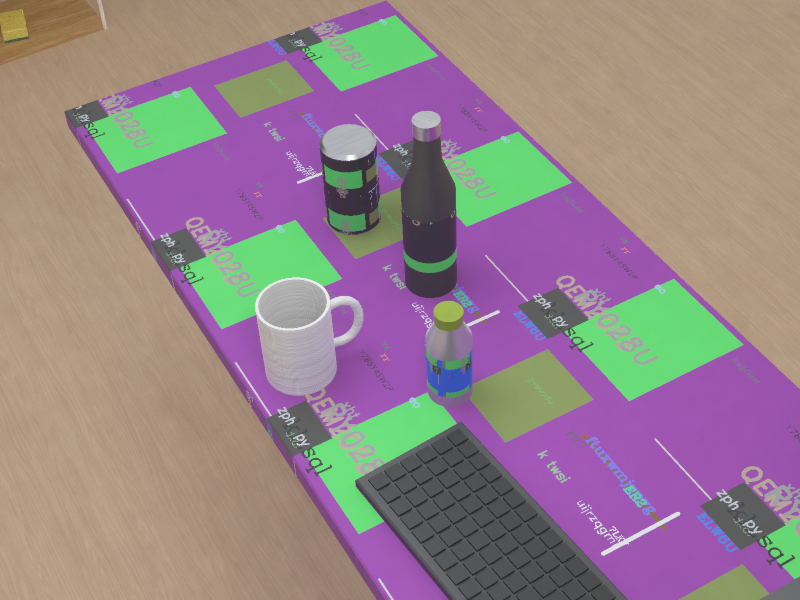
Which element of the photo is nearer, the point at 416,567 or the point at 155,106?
the point at 416,567

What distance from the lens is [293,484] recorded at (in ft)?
7.34

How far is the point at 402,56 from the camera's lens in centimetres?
185.3

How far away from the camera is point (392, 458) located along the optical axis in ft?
4.44

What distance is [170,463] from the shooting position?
2.28 m

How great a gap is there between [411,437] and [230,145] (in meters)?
0.55

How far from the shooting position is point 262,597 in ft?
6.83

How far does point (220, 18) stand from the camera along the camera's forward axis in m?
3.25

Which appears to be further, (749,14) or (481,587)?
(749,14)

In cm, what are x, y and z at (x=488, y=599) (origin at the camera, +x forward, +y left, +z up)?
(121.2, -8.1, -27.3)

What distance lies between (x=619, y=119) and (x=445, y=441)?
1710 mm

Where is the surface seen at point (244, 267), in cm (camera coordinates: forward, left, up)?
(156.2, 18.3, 3.8)

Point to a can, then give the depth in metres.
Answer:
(350,179), 1.528 metres

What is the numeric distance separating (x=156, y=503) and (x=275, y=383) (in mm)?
884

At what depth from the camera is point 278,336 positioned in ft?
4.45

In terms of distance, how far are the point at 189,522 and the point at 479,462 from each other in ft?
3.24

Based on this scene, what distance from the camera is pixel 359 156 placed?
151.0 cm

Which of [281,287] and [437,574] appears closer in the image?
[437,574]
